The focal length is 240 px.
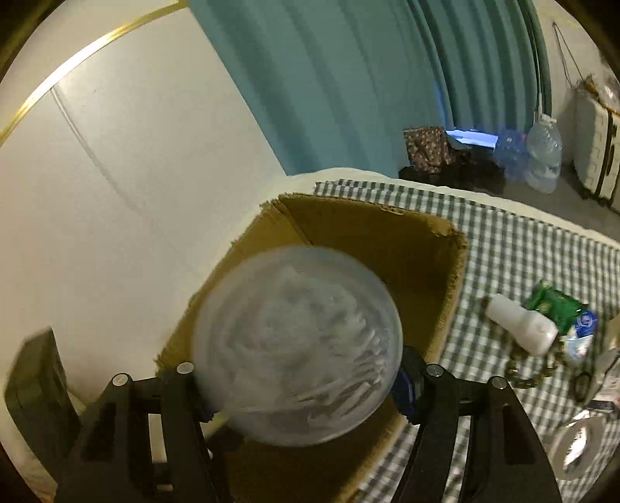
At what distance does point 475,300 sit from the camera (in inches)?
9.37

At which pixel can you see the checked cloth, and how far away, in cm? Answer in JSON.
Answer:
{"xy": [504, 248], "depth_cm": 25.1}

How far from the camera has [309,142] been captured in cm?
64.8

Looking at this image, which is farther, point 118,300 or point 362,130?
point 362,130

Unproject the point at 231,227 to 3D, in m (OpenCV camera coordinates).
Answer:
(-0.171, -0.068, 0.493)

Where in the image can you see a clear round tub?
(298,344)

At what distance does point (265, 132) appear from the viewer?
1.978 ft

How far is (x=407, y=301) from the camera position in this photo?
26.9 centimetres

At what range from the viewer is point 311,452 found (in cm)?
19.8

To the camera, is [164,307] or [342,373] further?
[164,307]

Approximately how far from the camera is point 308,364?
0.210 ft

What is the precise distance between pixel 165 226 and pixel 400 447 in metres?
0.49

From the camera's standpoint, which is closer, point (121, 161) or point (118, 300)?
point (121, 161)

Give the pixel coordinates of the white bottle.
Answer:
[523, 325]

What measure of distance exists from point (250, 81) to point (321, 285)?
25.98 inches

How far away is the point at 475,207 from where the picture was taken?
0.984 feet

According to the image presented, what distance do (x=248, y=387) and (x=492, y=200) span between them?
0.41 metres

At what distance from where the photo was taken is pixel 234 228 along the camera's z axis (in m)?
0.50

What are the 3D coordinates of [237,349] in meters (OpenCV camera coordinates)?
(-0.022, 0.027, 0.066)

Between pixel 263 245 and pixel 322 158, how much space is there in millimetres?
523
